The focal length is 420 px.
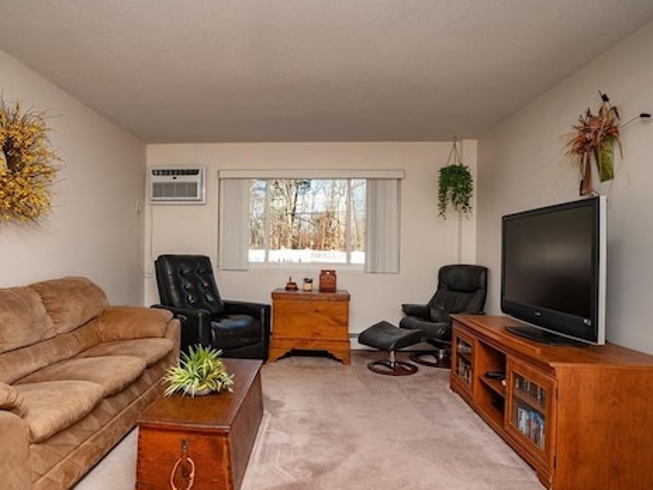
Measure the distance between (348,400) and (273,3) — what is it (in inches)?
102

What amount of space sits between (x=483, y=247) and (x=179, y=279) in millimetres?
3191

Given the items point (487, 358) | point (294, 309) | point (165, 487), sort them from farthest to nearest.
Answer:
point (294, 309) > point (487, 358) > point (165, 487)

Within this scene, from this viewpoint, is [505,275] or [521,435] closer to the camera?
[521,435]

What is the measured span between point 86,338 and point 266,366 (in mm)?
1699

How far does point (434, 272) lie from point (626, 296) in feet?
7.98

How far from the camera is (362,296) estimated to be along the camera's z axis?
4921 mm

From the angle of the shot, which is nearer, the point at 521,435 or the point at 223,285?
the point at 521,435

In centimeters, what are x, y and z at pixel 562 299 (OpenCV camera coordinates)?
(128, 30, 248)

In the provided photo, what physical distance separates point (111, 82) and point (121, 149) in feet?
4.34

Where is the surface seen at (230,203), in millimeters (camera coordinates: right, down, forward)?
(-1142, -484, 4884)

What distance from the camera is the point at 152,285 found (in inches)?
192

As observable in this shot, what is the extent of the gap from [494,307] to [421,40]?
2.76 meters

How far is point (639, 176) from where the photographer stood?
254 cm

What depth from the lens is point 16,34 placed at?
2324 mm

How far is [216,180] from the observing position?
4.89m

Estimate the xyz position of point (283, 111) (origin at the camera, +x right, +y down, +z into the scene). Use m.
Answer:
(-0.40, -1.18, 3.78)

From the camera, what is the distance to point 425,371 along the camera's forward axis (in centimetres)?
402

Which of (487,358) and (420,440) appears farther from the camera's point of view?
(487,358)

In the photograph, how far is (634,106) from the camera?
2597 millimetres

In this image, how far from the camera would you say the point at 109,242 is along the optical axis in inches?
155

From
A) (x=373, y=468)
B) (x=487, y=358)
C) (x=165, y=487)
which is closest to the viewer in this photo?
(x=165, y=487)

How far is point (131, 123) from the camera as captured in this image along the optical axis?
13.3 feet
